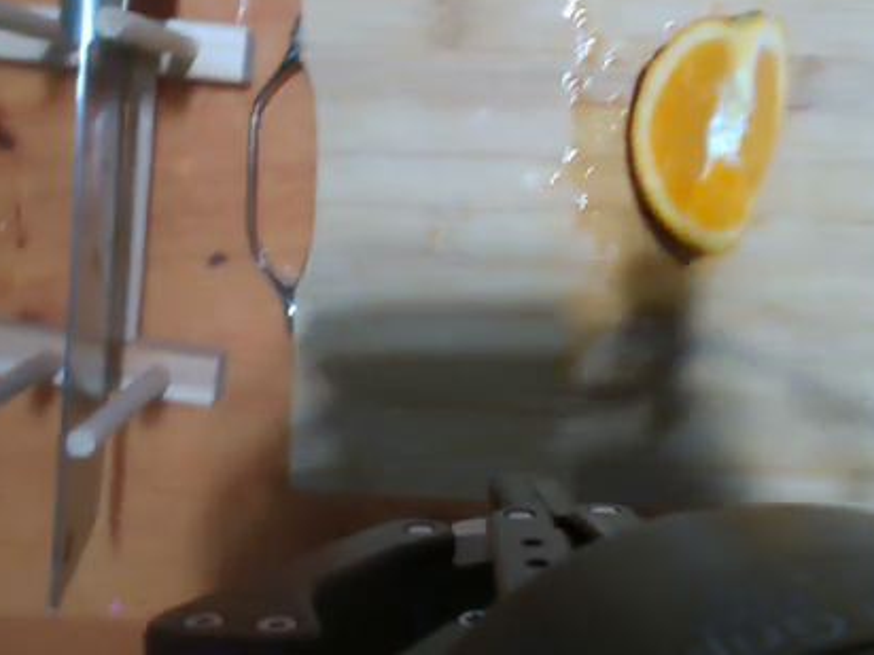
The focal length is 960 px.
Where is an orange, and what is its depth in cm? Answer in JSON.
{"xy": [705, 117], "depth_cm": 31.9}
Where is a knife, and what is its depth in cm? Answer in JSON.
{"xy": [92, 355], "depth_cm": 32.5}
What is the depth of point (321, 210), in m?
0.361
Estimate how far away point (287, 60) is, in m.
0.366
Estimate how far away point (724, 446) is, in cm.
36.6
